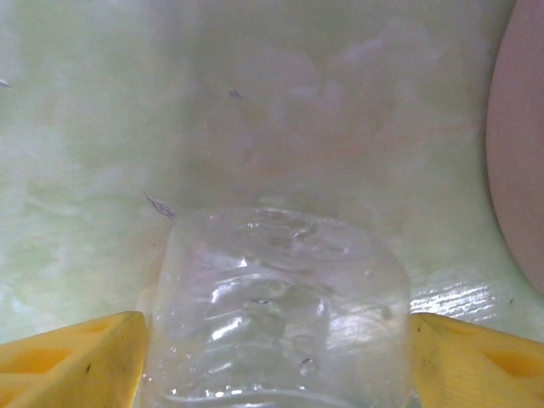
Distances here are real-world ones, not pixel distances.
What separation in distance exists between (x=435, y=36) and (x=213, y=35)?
7.1 centimetres

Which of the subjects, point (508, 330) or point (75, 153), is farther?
point (508, 330)

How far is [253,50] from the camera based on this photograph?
105 mm

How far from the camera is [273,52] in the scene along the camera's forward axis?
105 millimetres

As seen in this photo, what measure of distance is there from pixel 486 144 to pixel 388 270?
5.5cm

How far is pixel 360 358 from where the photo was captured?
0.117m

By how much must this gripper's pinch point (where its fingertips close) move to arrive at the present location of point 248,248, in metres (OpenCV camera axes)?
(-0.009, -0.015, 0.018)

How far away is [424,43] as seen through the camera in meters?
0.108

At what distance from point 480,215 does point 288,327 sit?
7.9 centimetres

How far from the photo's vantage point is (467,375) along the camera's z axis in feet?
0.216

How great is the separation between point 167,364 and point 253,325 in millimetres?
31

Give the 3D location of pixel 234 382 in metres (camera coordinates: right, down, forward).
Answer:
(-0.013, 0.059, 0.110)

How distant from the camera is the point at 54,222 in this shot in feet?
0.363

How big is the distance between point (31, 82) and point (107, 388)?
3.62 inches

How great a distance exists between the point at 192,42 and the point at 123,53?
0.022m

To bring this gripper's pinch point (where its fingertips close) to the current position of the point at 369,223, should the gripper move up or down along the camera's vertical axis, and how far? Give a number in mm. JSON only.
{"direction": "up", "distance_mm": 23}

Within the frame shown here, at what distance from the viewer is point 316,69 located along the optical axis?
107mm

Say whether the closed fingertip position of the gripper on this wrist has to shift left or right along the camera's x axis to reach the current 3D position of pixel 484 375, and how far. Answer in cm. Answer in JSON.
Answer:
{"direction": "right", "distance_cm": 3.8}

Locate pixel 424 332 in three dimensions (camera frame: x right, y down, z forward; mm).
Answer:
(39, 33, 84)

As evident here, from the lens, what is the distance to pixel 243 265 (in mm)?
113

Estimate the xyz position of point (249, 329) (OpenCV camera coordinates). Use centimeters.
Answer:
(-0.8, 4.2, 11.2)

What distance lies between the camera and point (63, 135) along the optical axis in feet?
0.347

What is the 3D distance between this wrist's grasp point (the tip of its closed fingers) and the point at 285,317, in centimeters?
2.0

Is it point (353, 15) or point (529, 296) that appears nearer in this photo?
point (353, 15)
